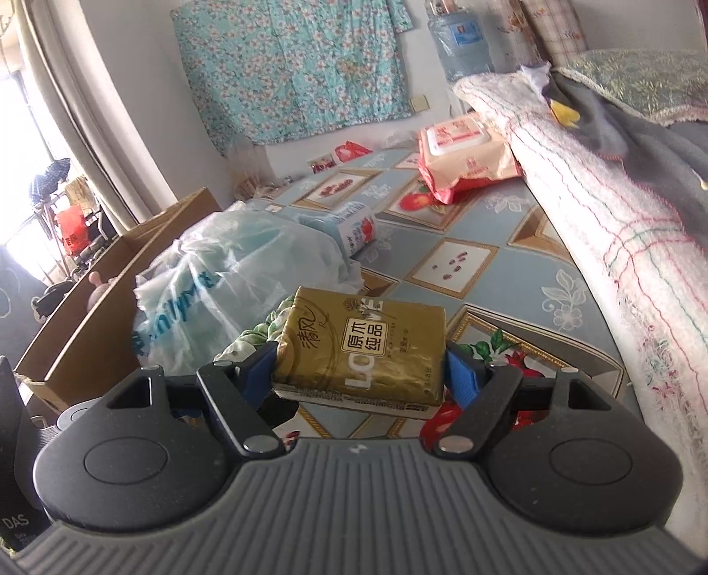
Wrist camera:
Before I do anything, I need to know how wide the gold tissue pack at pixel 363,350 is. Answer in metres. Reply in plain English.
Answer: To grasp the gold tissue pack at pixel 363,350, the gripper must open about 0.058 metres.
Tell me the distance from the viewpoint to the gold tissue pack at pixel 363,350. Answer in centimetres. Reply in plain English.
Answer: Along the camera's viewing axis, the gold tissue pack at pixel 363,350 is 11.4 centimetres out.
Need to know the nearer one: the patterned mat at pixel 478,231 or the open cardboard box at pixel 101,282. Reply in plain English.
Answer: Measured from the camera, the closer of the patterned mat at pixel 478,231 and the open cardboard box at pixel 101,282 is the patterned mat.
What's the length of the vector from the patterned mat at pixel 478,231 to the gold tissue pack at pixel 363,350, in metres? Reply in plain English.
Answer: The patterned mat at pixel 478,231 and the gold tissue pack at pixel 363,350 are 0.259 metres apart.
